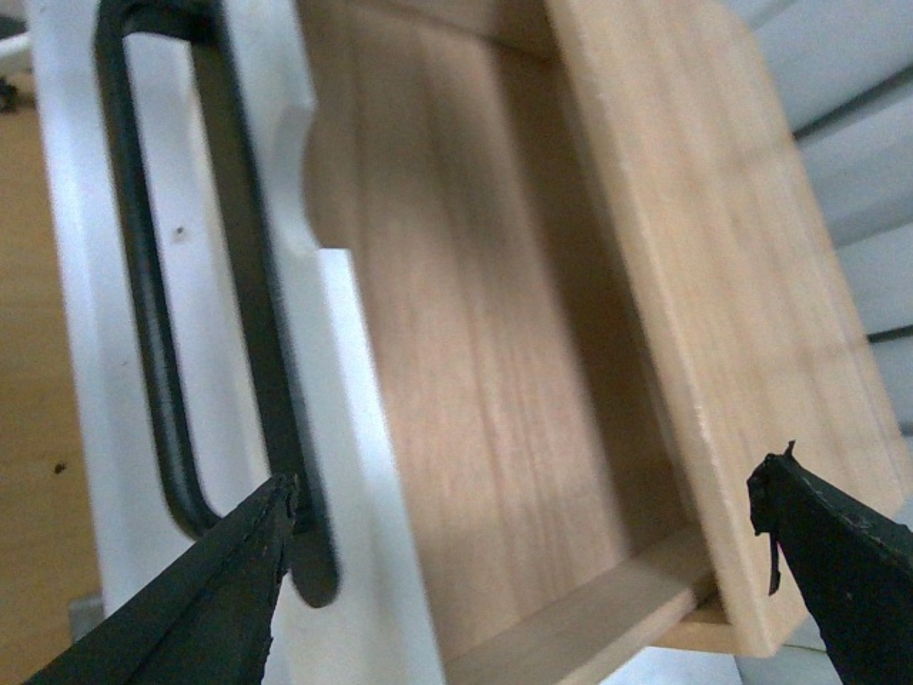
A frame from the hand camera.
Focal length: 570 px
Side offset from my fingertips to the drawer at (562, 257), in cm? 5.0 right
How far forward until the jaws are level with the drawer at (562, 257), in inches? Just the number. 8.9
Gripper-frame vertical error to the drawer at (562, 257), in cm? 4.5 down
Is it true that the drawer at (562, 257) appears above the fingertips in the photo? yes
